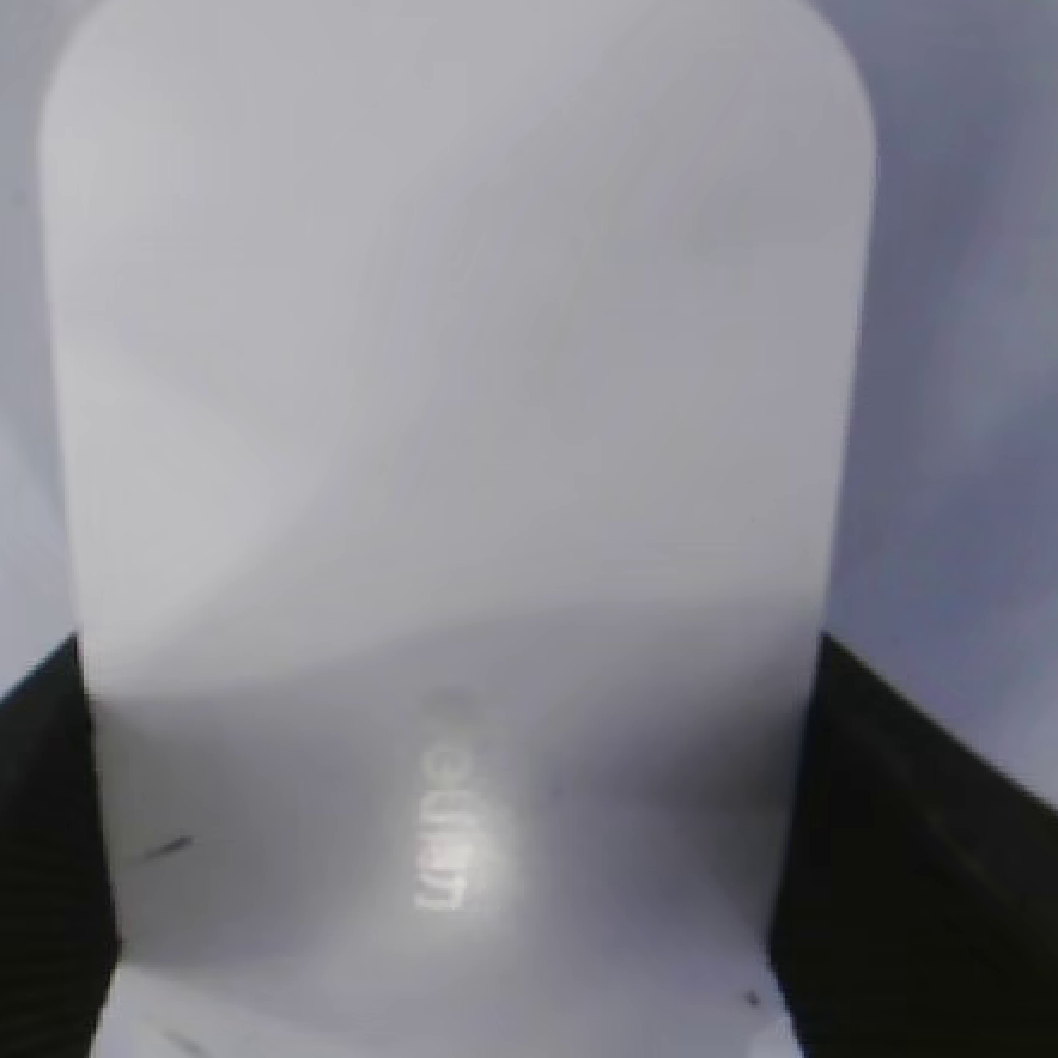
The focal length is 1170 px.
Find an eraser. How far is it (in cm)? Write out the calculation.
Position in the image: (460, 412)
Opposite edges: (68, 502), (836, 502)
Apparent size = 836 - 68 = 768 px
Physical size ≈ 6.0 cm
Depth = focal length · physical size / apparent size = 1170 · 6.0 / 768 = 9.1 cm
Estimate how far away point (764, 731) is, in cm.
9.8
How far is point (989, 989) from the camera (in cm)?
7.2
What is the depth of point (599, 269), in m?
0.086
